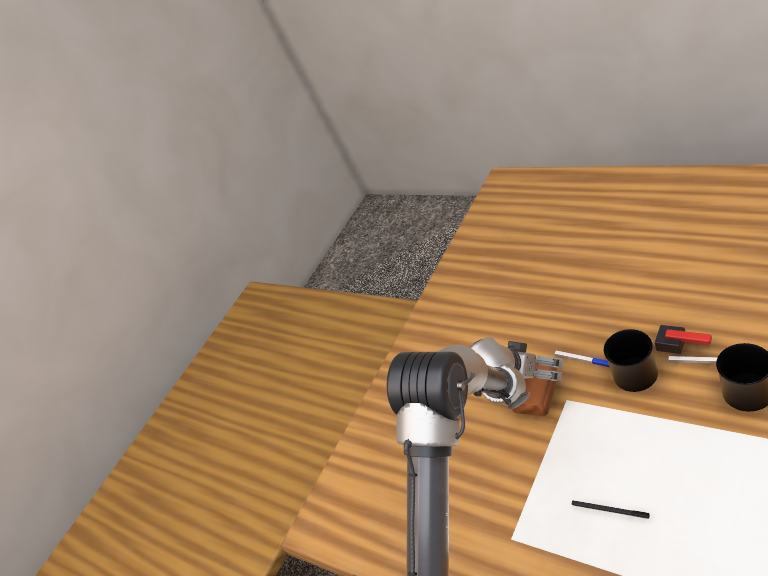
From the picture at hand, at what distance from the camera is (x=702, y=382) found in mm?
1609

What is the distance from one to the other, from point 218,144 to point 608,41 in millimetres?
1643

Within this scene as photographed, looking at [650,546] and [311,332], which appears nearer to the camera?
[650,546]

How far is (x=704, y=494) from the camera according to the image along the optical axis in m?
1.439

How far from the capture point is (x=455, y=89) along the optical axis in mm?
3177

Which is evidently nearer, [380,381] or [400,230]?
[380,381]

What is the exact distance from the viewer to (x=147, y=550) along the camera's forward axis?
2.259 meters

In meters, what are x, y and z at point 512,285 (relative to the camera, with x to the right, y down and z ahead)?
(0.360, -0.007, 2.045)

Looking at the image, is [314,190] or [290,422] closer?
[290,422]

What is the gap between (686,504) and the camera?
56.68 inches

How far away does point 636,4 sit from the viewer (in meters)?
2.519

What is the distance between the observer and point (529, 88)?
2994mm

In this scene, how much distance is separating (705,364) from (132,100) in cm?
224.1

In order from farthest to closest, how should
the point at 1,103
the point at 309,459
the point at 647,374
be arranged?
1. the point at 1,103
2. the point at 309,459
3. the point at 647,374

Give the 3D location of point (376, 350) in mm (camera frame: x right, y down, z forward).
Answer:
(-25, 211, 2460)

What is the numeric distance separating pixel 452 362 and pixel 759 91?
2.032 metres

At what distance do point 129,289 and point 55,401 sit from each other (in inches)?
19.65

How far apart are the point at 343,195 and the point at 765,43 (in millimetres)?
2107

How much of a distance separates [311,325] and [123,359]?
79.6 centimetres

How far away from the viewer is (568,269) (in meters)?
2.002

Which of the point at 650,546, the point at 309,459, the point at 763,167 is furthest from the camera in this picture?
the point at 309,459

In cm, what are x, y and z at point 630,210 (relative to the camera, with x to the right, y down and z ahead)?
(69.7, -21.9, 206.2)

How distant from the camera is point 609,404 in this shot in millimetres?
1664
